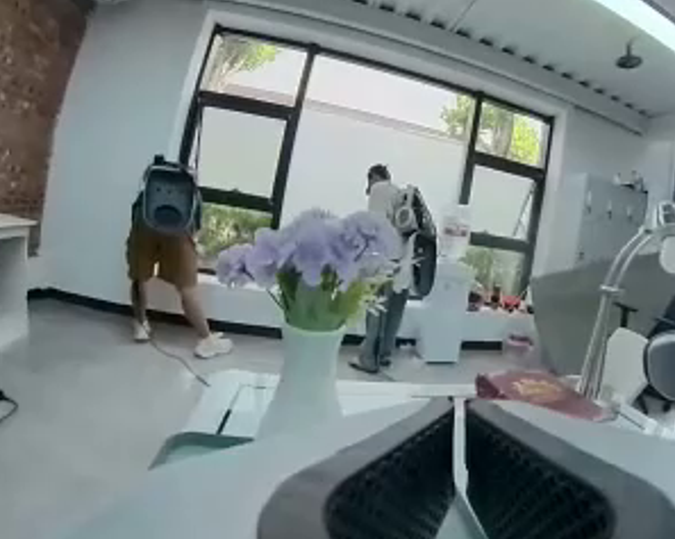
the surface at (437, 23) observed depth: 2.46 m
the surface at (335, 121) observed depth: 2.99 m
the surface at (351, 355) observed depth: 2.78 m
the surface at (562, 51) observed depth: 2.18 m
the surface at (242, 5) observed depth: 2.55 m
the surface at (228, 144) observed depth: 2.97 m
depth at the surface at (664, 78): 1.83 m
